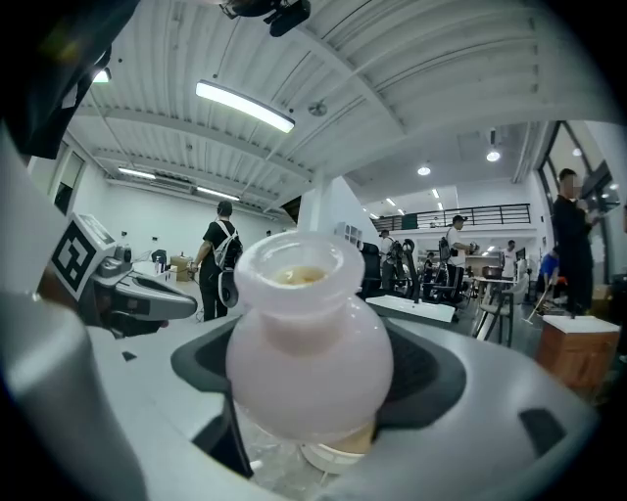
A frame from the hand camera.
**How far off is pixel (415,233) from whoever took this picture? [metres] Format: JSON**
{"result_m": 5.64}

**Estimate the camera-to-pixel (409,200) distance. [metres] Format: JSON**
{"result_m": 6.37}

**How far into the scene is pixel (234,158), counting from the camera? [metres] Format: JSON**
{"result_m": 2.51}

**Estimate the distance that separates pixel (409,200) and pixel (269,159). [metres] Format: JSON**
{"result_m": 6.91}

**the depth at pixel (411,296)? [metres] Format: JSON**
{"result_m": 1.41}

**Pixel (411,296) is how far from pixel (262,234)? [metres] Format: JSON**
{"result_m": 5.08}

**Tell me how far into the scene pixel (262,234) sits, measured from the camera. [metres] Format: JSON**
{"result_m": 5.36}

